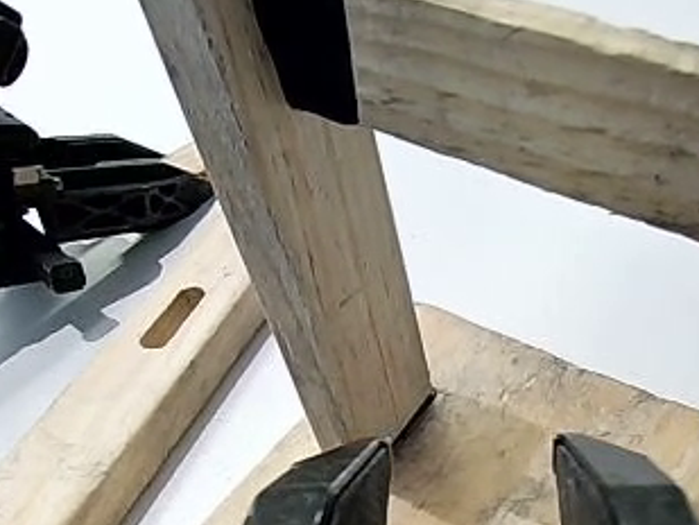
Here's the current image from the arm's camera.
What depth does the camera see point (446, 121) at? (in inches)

4.4 inches

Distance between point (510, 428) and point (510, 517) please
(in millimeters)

28 millimeters

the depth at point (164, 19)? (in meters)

0.128 meters

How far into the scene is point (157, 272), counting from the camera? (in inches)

12.6 inches

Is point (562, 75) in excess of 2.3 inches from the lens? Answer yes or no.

yes

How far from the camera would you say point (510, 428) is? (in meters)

0.186 meters

